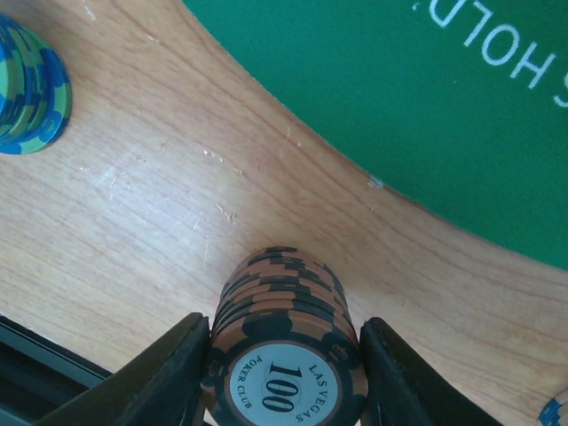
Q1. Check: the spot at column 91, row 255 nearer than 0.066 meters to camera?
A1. No.

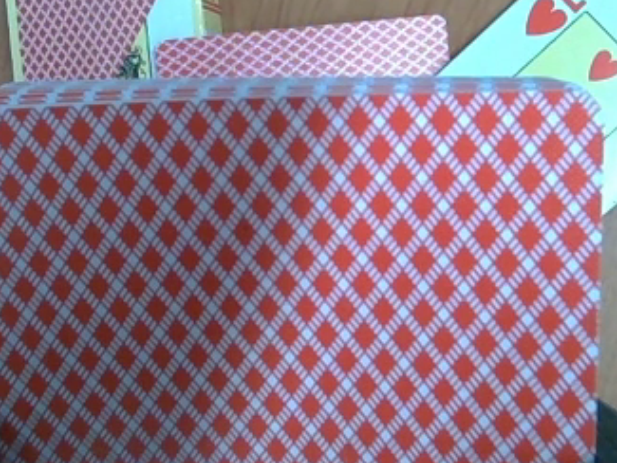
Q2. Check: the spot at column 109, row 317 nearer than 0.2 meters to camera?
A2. Yes.

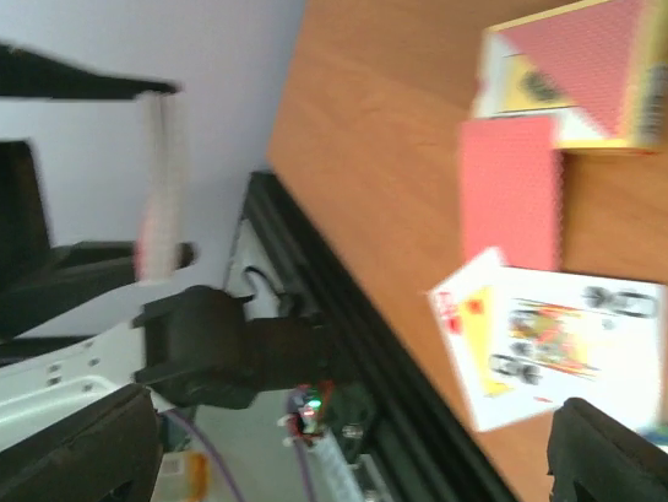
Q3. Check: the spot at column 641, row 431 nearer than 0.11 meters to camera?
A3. No.

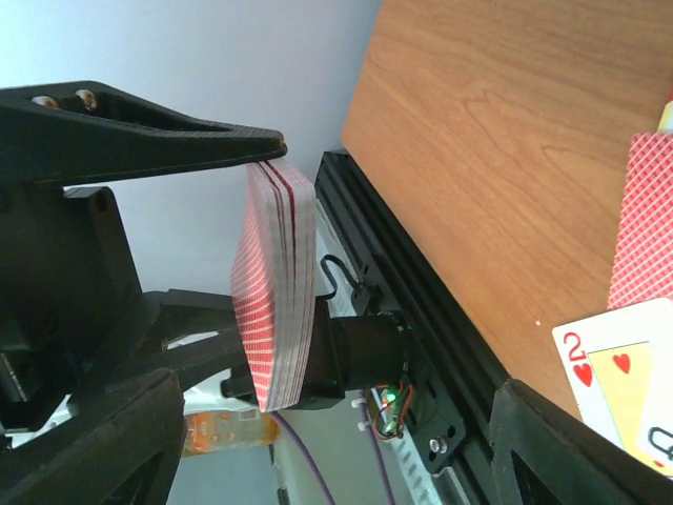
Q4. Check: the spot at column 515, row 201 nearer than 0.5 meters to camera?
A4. Yes.

